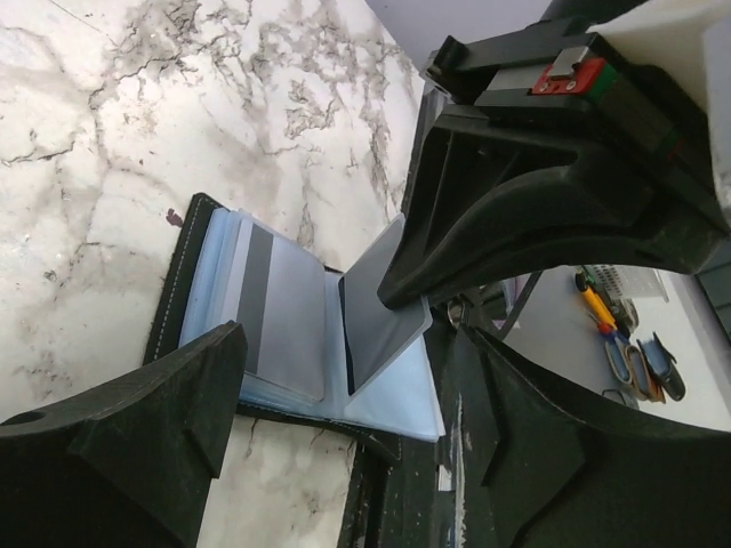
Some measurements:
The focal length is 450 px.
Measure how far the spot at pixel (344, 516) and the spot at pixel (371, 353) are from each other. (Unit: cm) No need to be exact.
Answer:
approx. 9 cm
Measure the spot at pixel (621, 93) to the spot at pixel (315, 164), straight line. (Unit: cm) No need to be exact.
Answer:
approx. 24 cm
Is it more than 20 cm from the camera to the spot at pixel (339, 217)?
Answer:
yes
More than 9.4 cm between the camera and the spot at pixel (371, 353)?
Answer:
yes
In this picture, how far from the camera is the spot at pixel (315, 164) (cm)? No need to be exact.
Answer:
approx. 31 cm
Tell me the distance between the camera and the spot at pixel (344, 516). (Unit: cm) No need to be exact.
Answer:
approx. 22 cm
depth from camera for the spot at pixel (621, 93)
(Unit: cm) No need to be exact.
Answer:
approx. 9 cm
